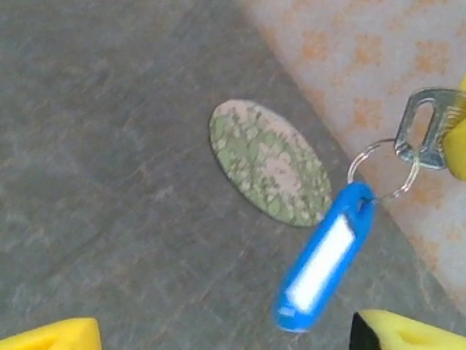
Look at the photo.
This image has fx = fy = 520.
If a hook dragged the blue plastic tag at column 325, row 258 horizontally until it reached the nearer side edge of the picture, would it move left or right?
right
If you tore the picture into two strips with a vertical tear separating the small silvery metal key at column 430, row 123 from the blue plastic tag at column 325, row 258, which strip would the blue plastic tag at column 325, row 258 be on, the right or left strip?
left
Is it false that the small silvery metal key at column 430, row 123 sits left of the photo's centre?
yes
